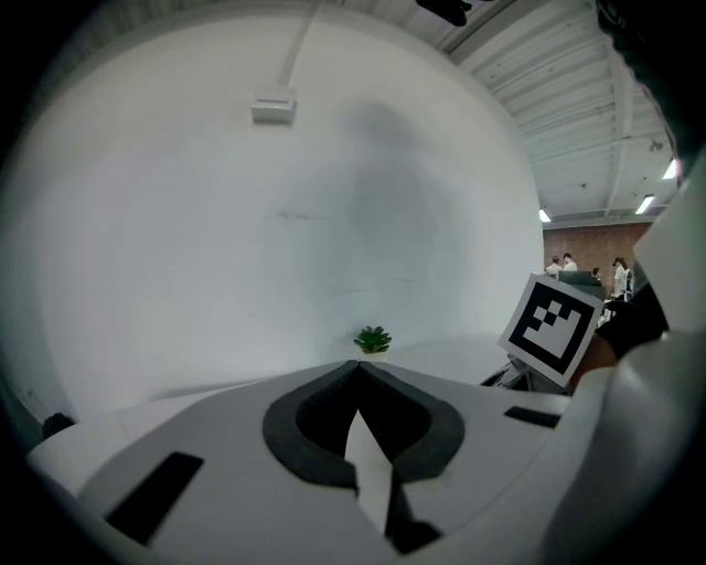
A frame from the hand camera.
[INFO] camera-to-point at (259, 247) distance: 28 centimetres
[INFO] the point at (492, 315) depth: 58 centimetres
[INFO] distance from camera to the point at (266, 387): 7 centimetres
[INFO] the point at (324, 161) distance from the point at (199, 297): 37 centimetres
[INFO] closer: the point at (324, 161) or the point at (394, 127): The point at (324, 161)
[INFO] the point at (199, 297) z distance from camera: 24 centimetres
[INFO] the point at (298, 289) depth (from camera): 31 centimetres
